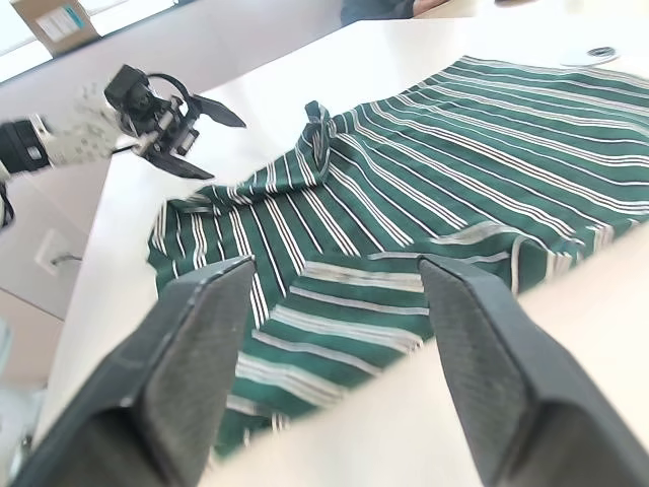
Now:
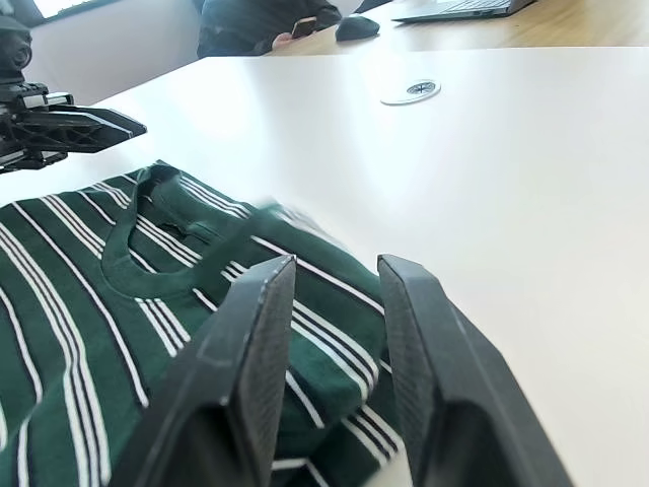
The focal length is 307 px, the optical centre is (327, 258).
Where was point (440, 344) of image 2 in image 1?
on the gripper
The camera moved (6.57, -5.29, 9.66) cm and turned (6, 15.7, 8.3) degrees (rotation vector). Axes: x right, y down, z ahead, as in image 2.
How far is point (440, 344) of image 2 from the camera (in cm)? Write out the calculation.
Same point in image 1: it moves with the camera, so can't triangulate
Depth by eye ~ 6.0 cm
